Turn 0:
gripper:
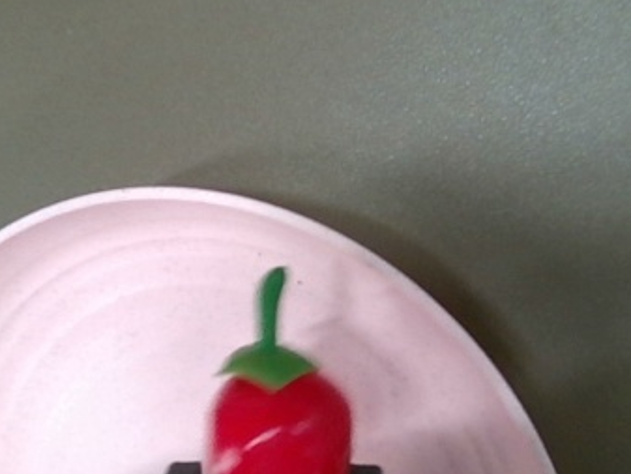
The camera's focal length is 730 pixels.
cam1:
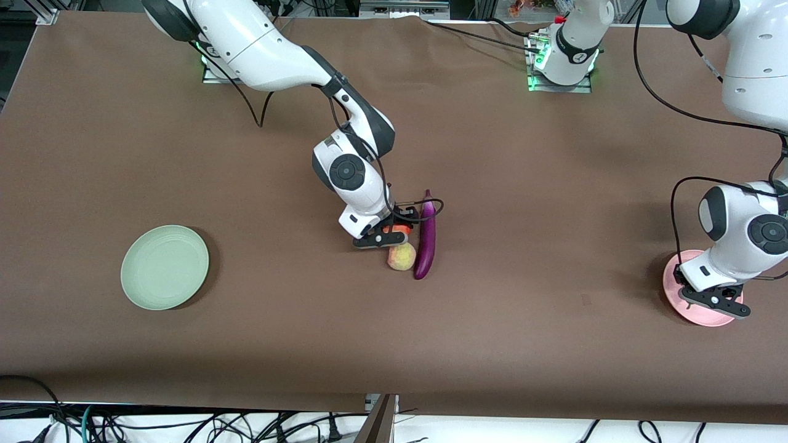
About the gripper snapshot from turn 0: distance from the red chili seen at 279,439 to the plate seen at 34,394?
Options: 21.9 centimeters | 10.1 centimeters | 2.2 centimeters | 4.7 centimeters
10.1 centimeters
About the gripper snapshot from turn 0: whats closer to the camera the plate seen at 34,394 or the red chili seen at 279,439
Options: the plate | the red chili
the red chili
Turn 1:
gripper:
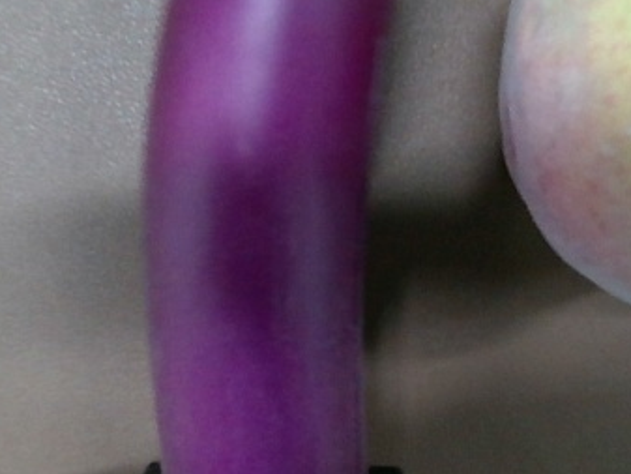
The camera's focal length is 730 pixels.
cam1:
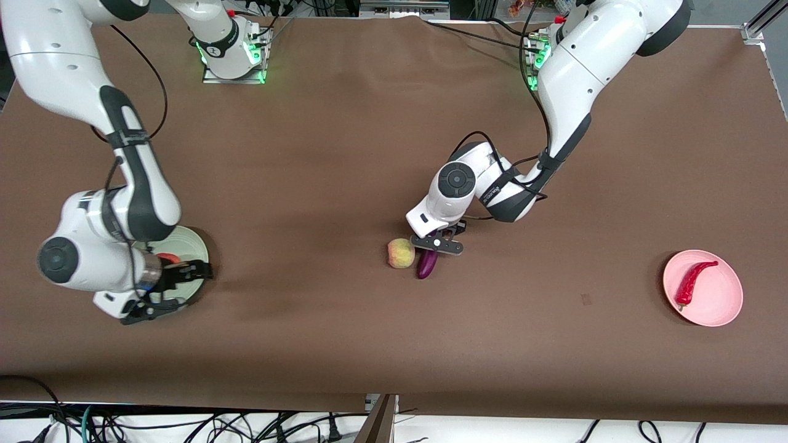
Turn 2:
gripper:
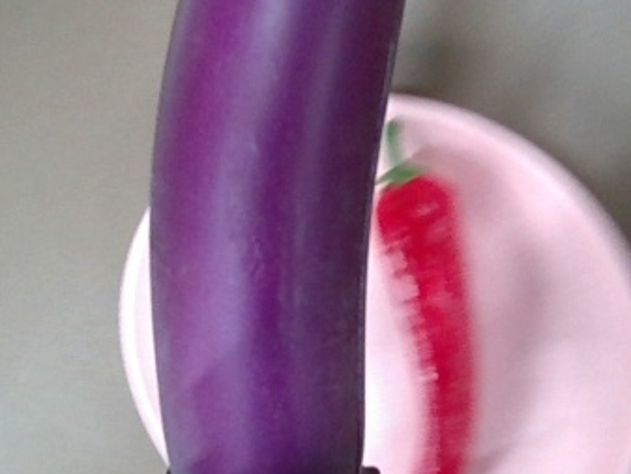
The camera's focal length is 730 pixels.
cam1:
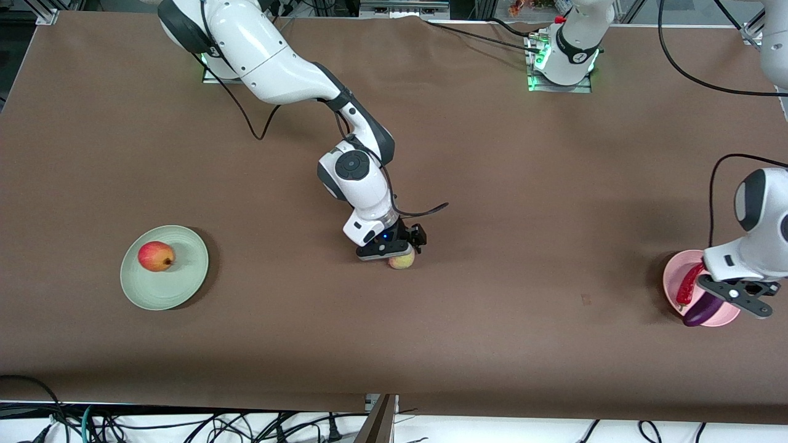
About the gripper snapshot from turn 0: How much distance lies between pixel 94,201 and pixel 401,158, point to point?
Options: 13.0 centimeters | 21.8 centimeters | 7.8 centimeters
7.8 centimeters
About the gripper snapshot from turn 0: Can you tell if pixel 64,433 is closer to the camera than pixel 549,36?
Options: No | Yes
No
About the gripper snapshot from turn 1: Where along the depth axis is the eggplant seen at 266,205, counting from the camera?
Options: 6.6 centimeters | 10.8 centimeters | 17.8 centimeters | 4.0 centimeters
10.8 centimeters
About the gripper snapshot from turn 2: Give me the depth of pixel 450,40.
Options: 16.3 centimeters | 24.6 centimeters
24.6 centimeters
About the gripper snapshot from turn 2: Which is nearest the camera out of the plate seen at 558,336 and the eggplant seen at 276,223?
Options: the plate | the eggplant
the eggplant
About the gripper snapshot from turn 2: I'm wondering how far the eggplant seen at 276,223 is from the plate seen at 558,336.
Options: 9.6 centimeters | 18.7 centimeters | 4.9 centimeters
18.7 centimeters
